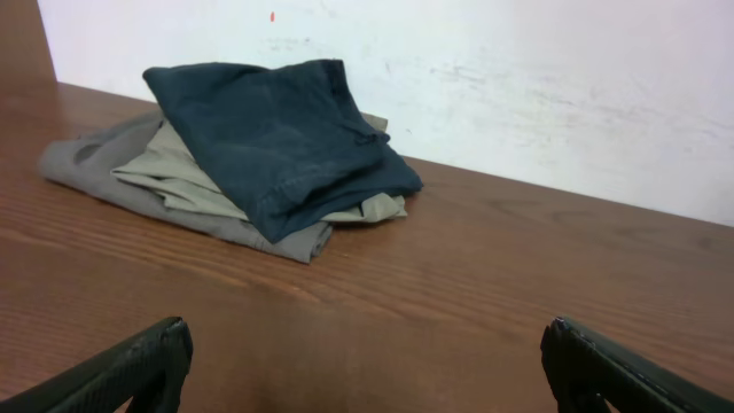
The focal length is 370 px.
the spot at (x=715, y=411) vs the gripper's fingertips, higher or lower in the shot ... Lower.
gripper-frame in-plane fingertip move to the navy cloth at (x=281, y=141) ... 9.8 cm left, 4.4 cm down.
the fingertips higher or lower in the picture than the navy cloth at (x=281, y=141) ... Lower.
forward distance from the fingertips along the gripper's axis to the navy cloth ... 33.3 cm.
